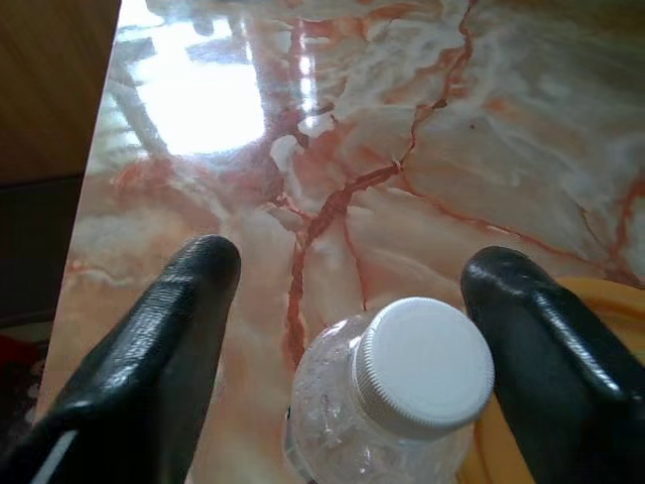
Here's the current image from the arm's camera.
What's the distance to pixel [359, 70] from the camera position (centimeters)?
34.0
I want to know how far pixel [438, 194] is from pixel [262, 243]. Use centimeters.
11.9
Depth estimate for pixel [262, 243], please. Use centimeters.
24.5
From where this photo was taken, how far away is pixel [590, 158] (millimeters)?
284
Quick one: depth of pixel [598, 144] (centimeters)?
29.1
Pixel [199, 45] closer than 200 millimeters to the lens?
nope
